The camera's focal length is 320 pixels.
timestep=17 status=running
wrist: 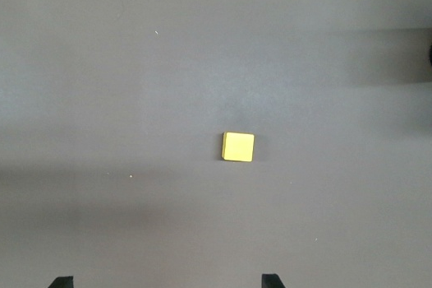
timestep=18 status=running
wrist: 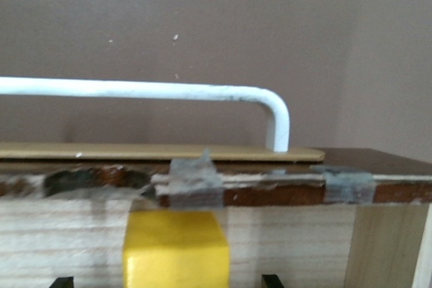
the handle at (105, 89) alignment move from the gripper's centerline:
1.0 in to the left / 3.8 in up.
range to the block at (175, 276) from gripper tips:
1.2 in.
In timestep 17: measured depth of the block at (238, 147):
22.3 in.
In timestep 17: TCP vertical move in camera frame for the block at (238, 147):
Up.
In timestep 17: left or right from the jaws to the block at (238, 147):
Right.
